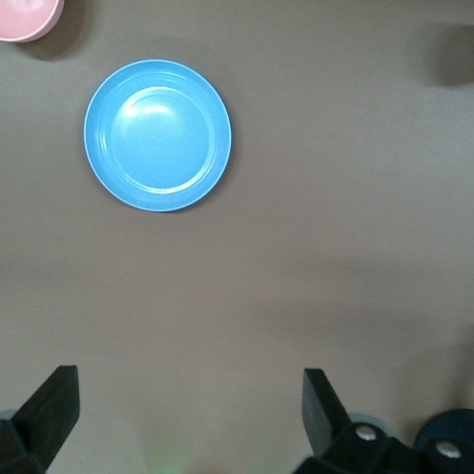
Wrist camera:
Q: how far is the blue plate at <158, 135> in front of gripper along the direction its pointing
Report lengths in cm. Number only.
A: 39.0
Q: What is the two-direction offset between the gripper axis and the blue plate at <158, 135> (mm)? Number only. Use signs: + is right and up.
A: -71, 159
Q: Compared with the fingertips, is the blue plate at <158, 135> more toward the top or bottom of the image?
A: top
